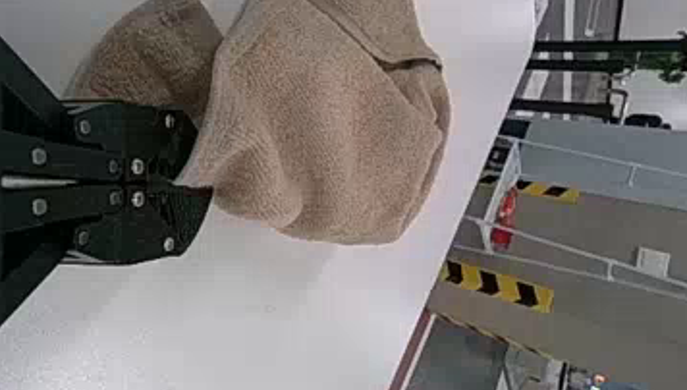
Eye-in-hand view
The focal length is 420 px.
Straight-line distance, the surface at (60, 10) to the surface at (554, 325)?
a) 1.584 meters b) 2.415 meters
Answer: b) 2.415 meters
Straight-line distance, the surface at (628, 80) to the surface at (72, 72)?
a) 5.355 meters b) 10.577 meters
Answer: b) 10.577 meters
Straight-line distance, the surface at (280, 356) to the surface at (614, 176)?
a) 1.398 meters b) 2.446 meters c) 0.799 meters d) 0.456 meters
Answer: b) 2.446 meters
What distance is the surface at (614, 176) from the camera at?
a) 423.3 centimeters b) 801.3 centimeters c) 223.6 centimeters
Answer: c) 223.6 centimeters
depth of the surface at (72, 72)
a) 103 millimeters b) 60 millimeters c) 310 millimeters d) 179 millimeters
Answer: d) 179 millimeters
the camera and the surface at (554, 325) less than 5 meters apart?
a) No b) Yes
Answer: b) Yes
